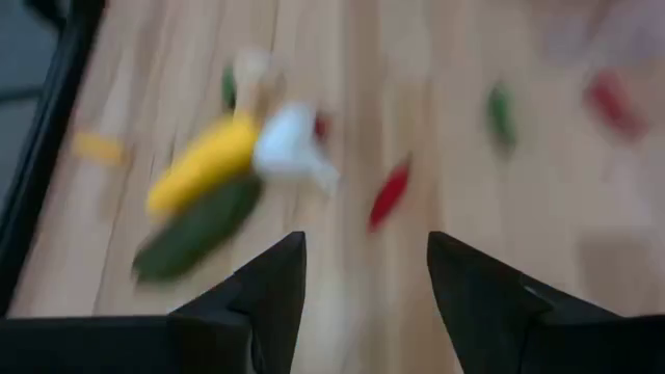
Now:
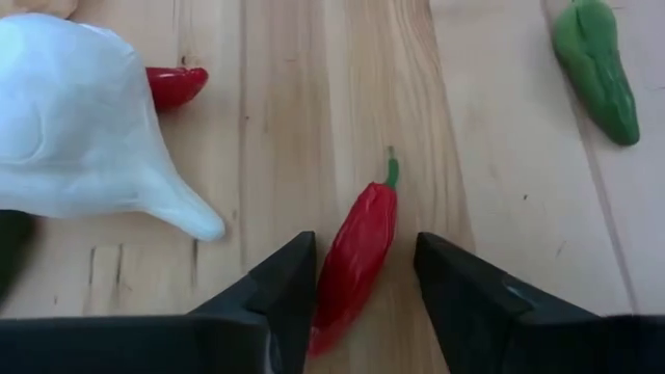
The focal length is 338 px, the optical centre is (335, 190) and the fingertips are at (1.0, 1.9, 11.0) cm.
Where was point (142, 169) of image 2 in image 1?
[312, 160]
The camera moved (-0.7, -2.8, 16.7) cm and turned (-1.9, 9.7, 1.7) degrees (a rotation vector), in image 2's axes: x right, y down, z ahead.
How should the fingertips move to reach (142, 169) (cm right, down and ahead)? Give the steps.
In image 1: (312, 160)
Lens distortion: small
Corrected for the turn = (312, 160) rotated by (1.9, -9.7, -1.7) degrees = (252, 149)
Parallax in x = 252 − 142 = 110 px
Pixels from centre = 252 − 335 = -83 px
Depth = (focal length × move right − pixels from centre × move ahead) / parallax = (338 × (-0.7) − (-83) × 16.7) / 110 = (-236.6 − (-1386.1)) / 110 = 1149.5 / 110 = 10.4 cm
Right of the camera = (x − centre x) × depth / focal length = (142 − 335) × 10.4 / 338 = -5.9 cm
Down from the camera = (y − centre y) × depth / focal length = (169 − 190) × 10.4 / 338 = -0.6 cm
Offset = (right, down, depth) − fingertips = (-5.9, -0.6, 10.4) − (1.0, 1.9, 11.0) = (-6.9, -2.5, -0.6) cm
Between the fingers? no
